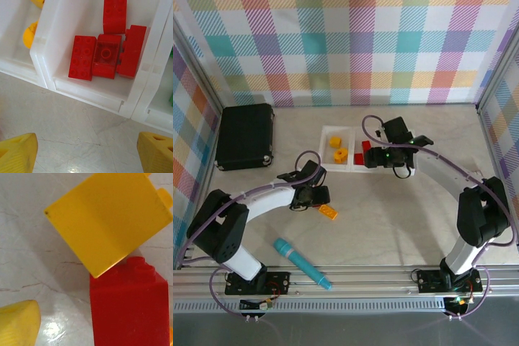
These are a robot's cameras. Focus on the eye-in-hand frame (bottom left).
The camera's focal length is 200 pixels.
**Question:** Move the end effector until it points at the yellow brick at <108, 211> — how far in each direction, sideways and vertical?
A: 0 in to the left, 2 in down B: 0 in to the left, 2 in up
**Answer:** B

